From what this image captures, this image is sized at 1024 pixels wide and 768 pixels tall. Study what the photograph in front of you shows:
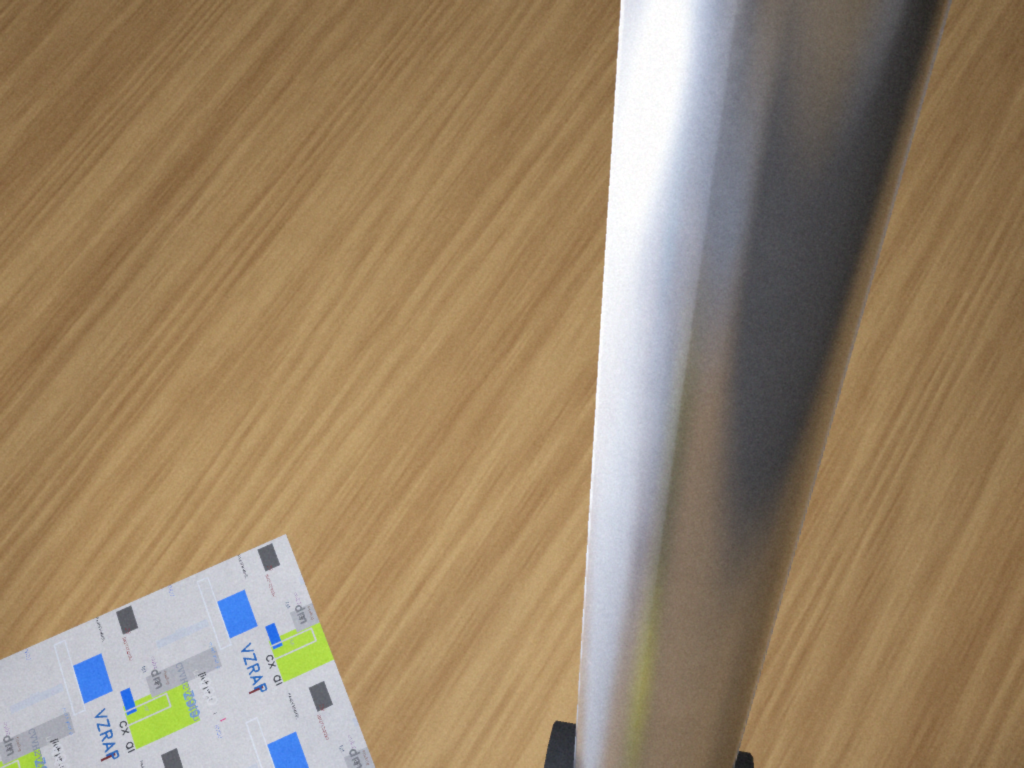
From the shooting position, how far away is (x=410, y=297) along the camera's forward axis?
26.90 inches

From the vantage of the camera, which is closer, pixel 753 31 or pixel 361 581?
pixel 753 31

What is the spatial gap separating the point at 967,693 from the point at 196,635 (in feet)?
1.22

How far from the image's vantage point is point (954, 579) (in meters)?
0.60

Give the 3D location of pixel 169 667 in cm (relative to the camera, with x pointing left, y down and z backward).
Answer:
(16.8, 13.9, -61.1)

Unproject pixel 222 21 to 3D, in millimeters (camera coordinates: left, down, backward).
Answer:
(179, -224, -768)

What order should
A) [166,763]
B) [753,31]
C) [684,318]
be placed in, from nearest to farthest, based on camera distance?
[753,31], [684,318], [166,763]

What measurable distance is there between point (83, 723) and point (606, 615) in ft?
1.30

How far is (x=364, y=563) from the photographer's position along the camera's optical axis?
0.62 meters

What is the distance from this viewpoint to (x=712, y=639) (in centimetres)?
29.0

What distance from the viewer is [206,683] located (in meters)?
0.61

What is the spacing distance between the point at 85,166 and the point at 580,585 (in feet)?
1.26

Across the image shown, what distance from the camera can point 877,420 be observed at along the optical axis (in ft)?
2.09

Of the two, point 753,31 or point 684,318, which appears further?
point 684,318

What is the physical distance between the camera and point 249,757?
59.1 cm

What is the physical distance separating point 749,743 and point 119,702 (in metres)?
0.30

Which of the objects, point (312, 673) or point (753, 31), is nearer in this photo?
point (753, 31)

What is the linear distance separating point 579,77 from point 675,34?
0.57 metres

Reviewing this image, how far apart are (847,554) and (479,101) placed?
0.33m

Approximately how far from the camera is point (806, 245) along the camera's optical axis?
19.9 centimetres

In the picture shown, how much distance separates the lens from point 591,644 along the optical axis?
1.057 feet

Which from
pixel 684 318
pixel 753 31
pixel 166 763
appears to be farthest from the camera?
pixel 166 763

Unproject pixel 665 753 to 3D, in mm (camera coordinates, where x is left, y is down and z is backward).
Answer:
(-41, 99, -334)
